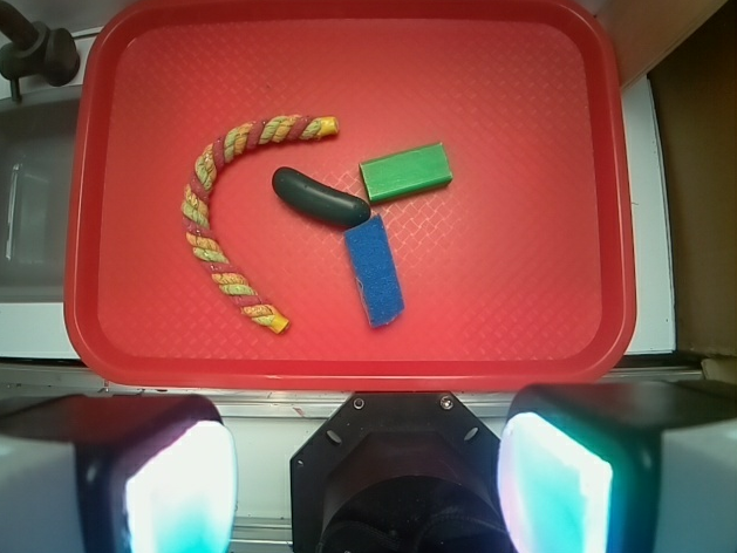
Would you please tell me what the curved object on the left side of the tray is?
A multicoloured twisted rope
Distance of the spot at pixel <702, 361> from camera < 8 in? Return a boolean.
false
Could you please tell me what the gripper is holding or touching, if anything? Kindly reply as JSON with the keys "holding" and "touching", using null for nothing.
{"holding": null, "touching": null}
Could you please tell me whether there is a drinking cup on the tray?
No, there is no drinking cup on the tray.
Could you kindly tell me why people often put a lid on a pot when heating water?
A lid keeps the heat in, so the water boils sooner.
